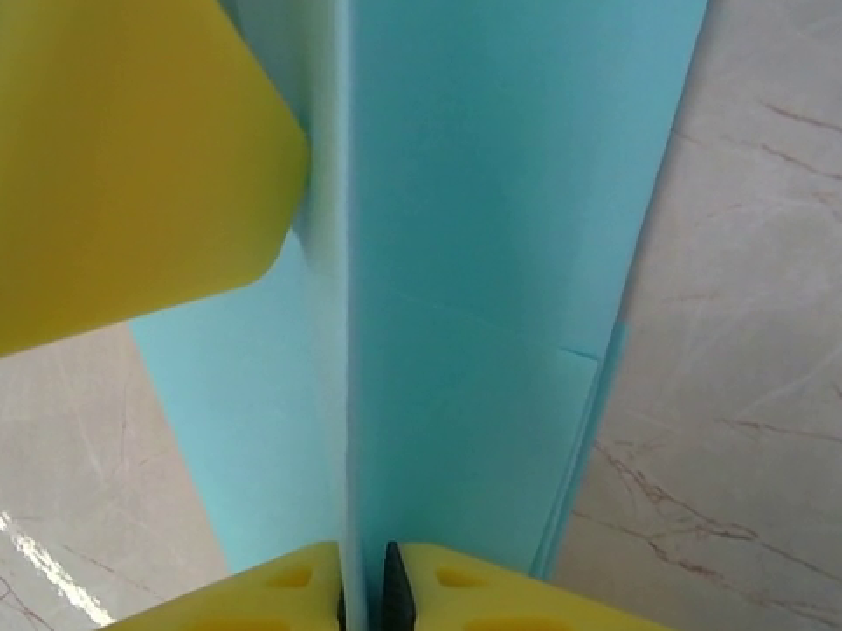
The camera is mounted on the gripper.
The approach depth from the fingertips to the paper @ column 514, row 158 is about 2 cm.
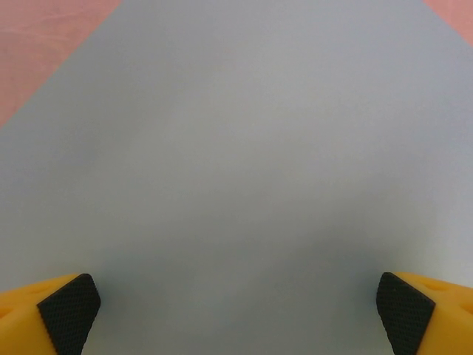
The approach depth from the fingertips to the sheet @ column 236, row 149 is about 2 cm.
